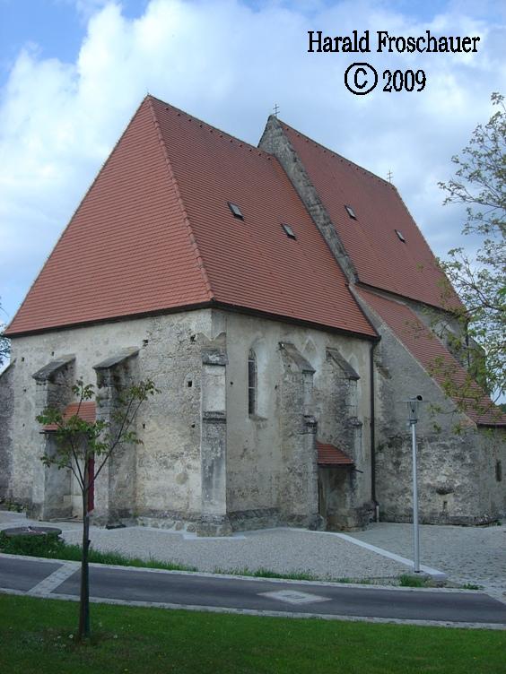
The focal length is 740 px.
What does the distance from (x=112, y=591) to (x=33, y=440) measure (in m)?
12.9

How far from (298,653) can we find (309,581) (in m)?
5.61

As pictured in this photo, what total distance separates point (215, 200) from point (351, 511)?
10919 mm

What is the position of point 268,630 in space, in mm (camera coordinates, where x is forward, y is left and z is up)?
(9453, -199, -3732)

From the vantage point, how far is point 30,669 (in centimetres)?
727

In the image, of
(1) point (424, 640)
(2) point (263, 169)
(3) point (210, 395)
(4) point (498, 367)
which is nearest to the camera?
(1) point (424, 640)

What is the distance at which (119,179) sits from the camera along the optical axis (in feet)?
83.3

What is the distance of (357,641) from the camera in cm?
906

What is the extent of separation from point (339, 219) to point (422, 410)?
8948 millimetres

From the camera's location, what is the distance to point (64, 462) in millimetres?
9578

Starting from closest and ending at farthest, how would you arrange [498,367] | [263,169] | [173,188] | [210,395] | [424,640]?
[424,640] < [498,367] < [210,395] < [173,188] < [263,169]

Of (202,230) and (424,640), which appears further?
(202,230)

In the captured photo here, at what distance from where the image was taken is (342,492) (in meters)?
24.1

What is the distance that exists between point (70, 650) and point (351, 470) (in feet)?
54.4

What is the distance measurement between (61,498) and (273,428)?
6722 millimetres

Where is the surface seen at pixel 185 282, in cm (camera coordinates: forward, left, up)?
(2077, 189, 151)

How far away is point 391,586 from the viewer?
45.1ft

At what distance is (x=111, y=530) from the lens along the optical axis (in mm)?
19625

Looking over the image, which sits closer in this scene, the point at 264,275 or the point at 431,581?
the point at 431,581

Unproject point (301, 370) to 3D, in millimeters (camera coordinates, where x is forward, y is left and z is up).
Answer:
(21922, -1440, -991)

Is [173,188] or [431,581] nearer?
[431,581]

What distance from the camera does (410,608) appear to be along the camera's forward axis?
11781 mm

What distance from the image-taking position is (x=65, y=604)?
10.6 meters
